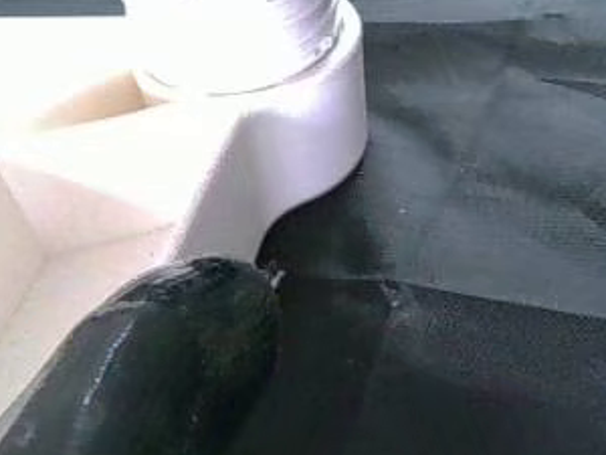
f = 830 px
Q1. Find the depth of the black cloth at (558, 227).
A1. Maybe 18.2 cm.

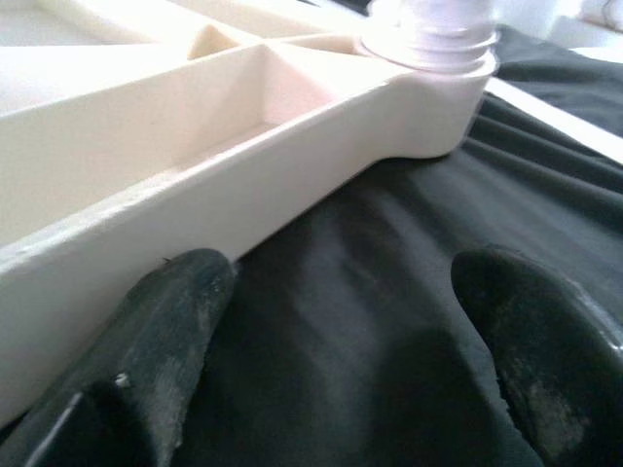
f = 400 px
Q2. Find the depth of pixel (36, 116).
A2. Maybe 9.5 cm.

